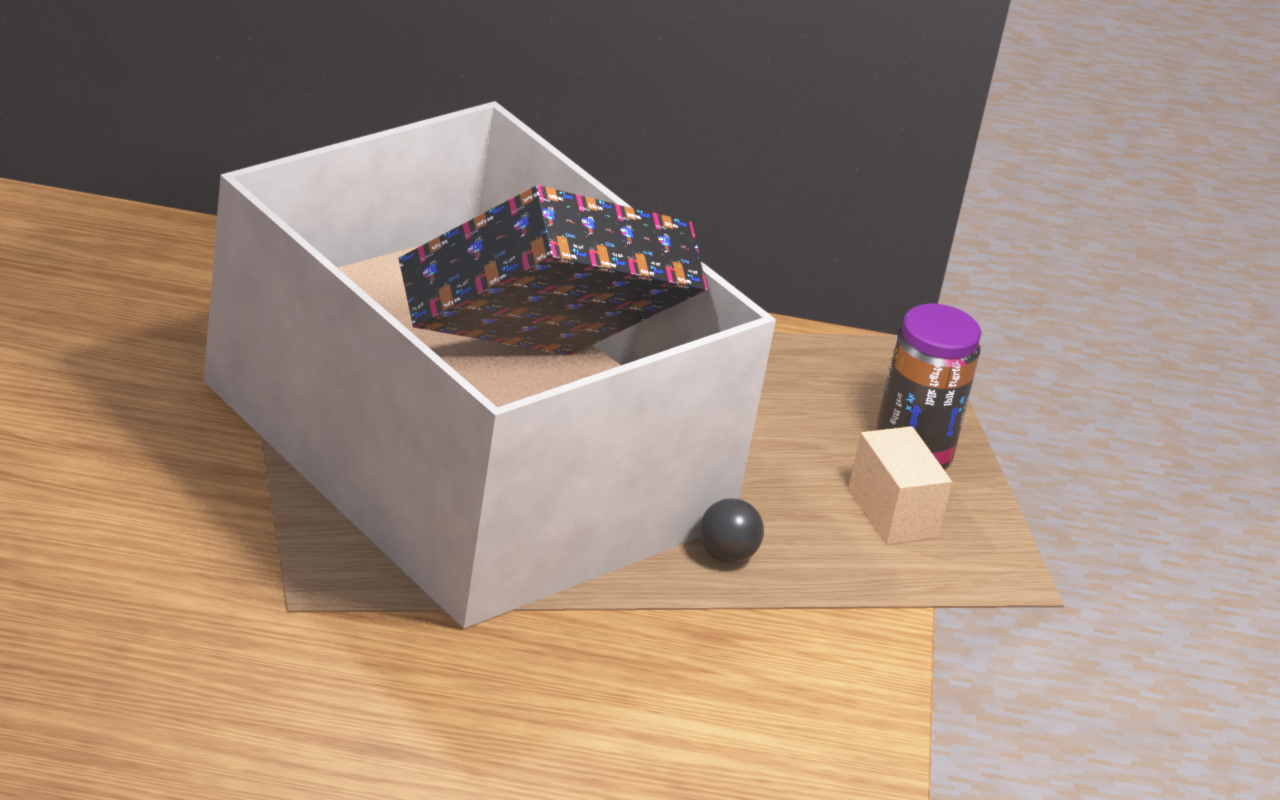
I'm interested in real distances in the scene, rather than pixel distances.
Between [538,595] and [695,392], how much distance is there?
0.218m

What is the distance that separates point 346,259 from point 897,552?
0.570 m

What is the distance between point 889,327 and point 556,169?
2.013ft

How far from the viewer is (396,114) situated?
3.275 metres

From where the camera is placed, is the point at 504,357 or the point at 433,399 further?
the point at 504,357

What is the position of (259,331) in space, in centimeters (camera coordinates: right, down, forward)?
(-33.3, -6.0, 277.7)

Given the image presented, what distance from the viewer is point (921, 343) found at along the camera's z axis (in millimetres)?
2849

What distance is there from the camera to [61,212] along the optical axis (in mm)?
3078

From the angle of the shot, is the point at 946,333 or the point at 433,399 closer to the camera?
the point at 433,399

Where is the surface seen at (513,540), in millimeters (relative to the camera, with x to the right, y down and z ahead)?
(-105, 116, 2625)

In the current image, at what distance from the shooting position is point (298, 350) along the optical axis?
2734 mm

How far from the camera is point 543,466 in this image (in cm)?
259.8

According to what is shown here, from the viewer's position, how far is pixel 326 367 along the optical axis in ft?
8.874

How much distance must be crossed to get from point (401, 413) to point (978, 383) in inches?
71.57

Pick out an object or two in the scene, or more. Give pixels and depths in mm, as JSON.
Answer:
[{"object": "ball", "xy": [731, 530], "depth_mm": 2736}]

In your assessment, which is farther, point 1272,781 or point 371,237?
point 1272,781

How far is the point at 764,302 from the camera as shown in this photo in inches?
132.34

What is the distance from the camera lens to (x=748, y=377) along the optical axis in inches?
106.91
